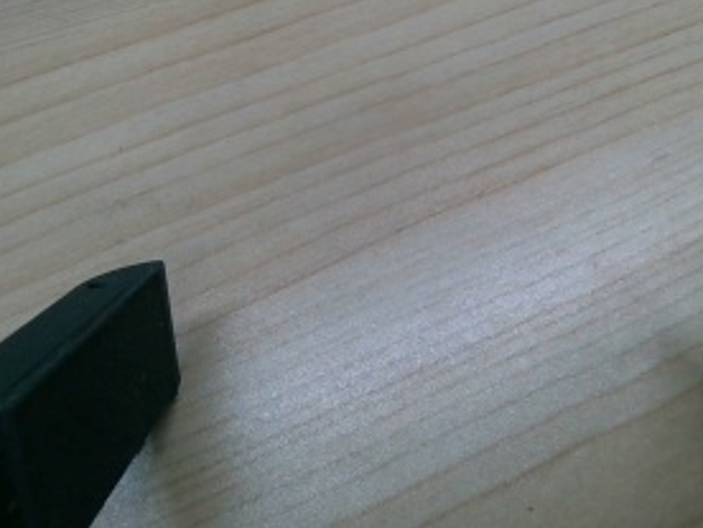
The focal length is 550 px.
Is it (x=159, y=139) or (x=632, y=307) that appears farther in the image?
(x=159, y=139)

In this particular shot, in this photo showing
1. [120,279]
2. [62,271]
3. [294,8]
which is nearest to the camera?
[120,279]

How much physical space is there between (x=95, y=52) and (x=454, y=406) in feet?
0.497

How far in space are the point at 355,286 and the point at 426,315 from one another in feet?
0.062

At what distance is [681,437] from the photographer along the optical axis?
0.117 m

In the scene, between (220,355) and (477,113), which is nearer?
(220,355)

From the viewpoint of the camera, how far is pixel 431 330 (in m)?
0.131

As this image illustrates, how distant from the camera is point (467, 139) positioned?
15.3cm

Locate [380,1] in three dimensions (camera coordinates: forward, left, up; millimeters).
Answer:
(173, -9, 84)

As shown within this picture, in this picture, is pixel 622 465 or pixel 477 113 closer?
pixel 622 465

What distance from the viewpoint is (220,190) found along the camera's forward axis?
15.1 centimetres

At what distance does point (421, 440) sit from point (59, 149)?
127 millimetres

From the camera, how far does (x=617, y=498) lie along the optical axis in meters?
0.113

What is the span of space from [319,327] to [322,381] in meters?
0.013

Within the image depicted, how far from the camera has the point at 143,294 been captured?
0.087 meters

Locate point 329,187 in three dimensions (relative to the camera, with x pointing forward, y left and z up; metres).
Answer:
(0.149, 0.006, 0.021)

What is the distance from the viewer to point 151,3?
18.2 cm

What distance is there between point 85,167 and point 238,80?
5.0 centimetres

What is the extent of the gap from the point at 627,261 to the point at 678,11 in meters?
0.089

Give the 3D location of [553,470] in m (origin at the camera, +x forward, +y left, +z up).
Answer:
(0.116, -0.043, -0.044)

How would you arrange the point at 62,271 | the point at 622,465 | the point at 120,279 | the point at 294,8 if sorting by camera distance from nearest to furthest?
the point at 120,279
the point at 622,465
the point at 62,271
the point at 294,8

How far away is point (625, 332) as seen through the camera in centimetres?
12.8

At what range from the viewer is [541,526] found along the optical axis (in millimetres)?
112
